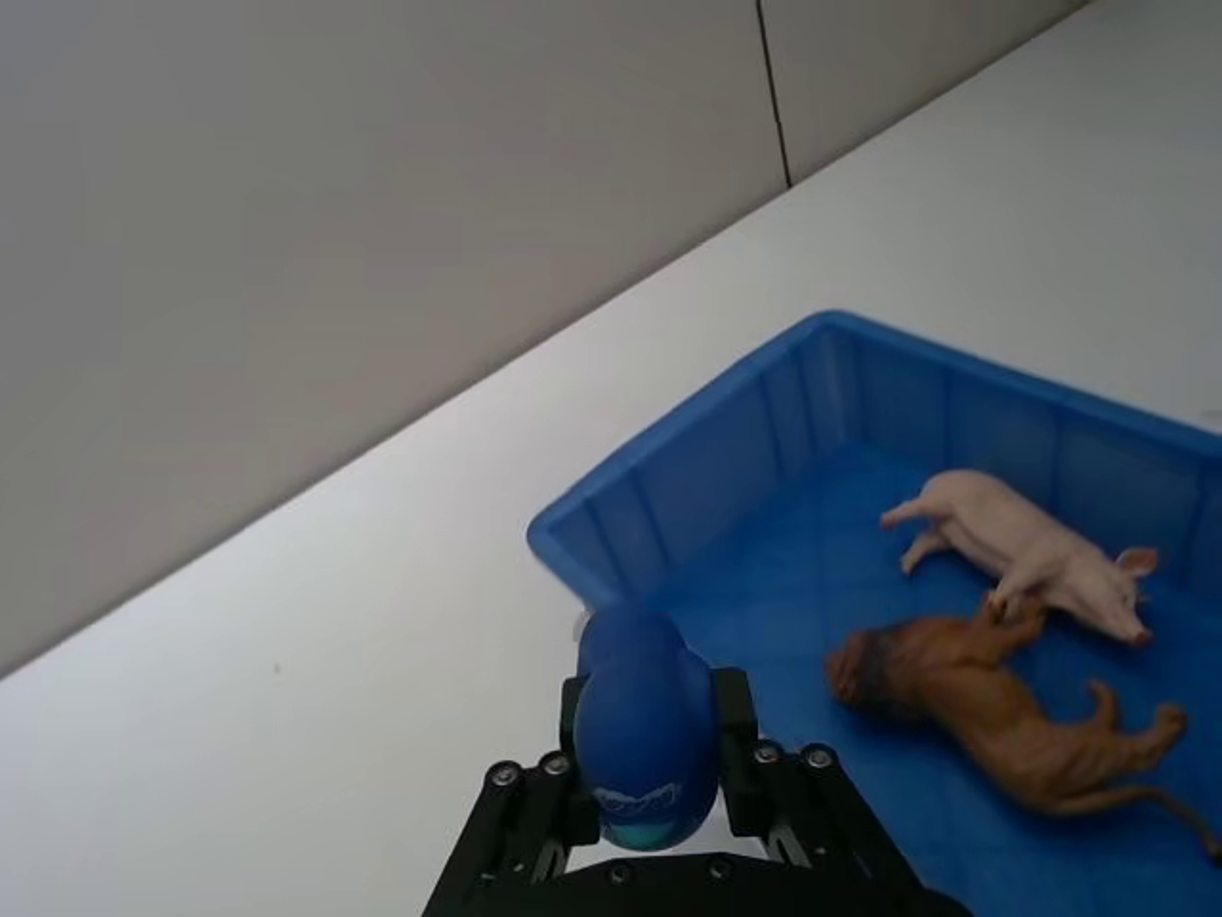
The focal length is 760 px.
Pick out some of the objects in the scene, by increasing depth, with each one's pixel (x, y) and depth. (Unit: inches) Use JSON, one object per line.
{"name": "brown lion figurine", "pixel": [951, 673], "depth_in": 9.6}
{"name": "pink pig figurine", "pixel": [970, 512], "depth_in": 11.5}
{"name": "blue plastic tray", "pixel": [747, 516], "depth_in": 14.3}

